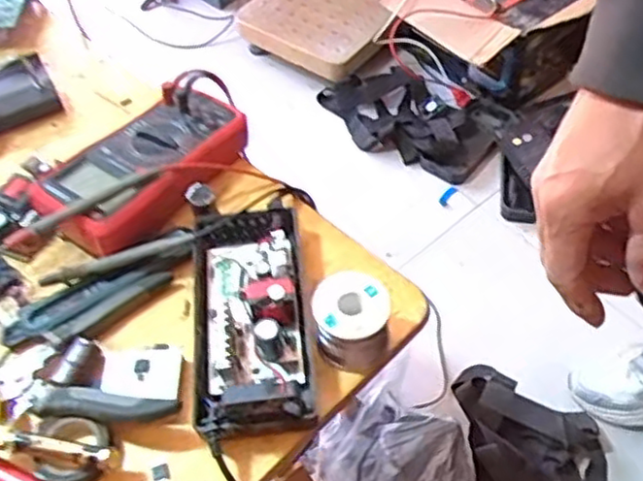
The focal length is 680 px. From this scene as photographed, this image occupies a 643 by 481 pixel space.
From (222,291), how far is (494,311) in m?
0.69

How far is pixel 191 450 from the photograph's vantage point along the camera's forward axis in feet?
1.52

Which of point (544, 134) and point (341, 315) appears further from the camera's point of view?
point (544, 134)

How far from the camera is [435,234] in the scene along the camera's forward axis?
1224mm

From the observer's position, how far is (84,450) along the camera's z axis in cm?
43.5

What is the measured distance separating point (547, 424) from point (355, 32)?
2.840 feet

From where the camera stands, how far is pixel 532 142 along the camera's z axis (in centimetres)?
125.1

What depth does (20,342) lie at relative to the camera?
0.51 m

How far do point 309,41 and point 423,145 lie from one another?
33.7cm

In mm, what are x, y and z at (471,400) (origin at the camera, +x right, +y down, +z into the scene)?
(215, 230, 979)

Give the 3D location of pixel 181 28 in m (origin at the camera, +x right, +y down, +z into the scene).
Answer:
(-0.322, -0.487, 1.567)

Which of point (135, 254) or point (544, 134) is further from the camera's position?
point (544, 134)

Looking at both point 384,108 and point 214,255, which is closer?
point 214,255

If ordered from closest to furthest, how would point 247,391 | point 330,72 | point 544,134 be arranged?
point 247,391
point 544,134
point 330,72

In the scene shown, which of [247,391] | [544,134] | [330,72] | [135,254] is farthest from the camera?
[330,72]

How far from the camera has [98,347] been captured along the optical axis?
49.7 centimetres

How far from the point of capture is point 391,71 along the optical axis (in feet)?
4.61

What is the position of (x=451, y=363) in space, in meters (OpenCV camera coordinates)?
(0.201, 0.191, 1.060)

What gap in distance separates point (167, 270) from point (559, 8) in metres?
1.02

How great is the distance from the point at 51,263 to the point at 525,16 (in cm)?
101.5

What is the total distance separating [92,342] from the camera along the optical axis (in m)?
0.49

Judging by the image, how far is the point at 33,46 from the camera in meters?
0.71

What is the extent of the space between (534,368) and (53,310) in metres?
0.76
